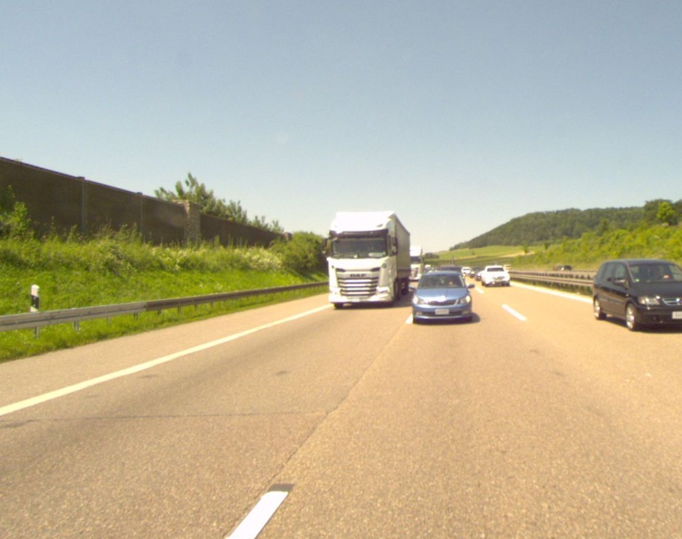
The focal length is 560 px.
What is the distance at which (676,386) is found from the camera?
6.66 metres

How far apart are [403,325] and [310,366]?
6442 mm

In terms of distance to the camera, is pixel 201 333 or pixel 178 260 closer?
pixel 201 333

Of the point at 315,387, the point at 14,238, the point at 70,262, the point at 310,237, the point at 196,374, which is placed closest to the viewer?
the point at 315,387

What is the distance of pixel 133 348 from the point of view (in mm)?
13873

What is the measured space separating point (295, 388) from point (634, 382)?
4.76m

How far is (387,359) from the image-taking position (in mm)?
10183

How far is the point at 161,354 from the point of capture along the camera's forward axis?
12.6 m

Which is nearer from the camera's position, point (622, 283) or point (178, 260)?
point (622, 283)

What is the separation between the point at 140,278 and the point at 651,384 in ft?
72.3

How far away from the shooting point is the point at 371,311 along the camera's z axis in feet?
70.4

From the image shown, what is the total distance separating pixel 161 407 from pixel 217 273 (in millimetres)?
26531

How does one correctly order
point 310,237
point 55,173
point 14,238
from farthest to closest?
1. point 310,237
2. point 55,173
3. point 14,238

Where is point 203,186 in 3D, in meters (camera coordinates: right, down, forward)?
(-9.65, -6.22, 44.74)

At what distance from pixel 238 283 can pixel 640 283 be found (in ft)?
81.2

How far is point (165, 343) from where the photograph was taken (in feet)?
48.0

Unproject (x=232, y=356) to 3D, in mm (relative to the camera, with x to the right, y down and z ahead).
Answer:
(-2017, 1751, 11826)

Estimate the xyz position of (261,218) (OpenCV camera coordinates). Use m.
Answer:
(-7.82, -5.50, 63.51)

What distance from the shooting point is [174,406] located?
7.60 meters

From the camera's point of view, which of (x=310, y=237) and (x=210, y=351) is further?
(x=310, y=237)

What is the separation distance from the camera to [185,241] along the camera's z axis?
121ft

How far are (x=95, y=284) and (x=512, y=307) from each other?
1520 centimetres

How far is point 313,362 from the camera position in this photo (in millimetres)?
10569
